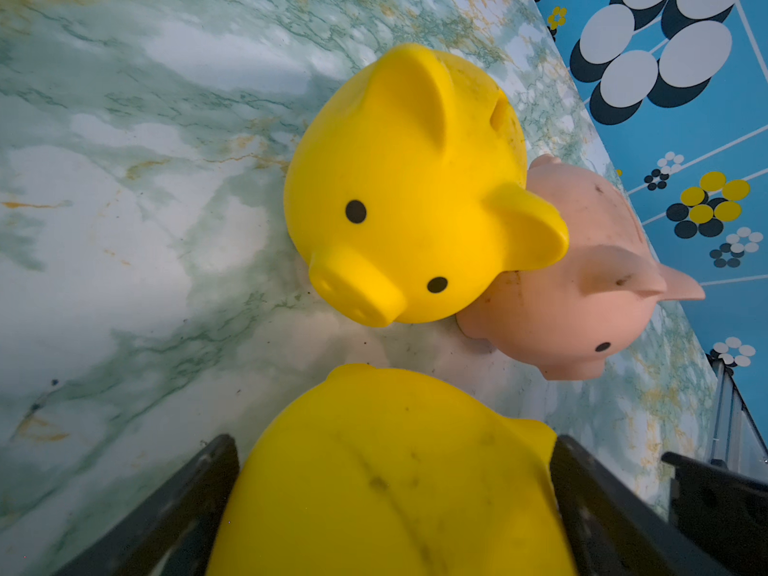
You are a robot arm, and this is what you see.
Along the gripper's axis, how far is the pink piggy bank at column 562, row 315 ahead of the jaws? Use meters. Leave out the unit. 0.070
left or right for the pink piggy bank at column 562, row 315 right
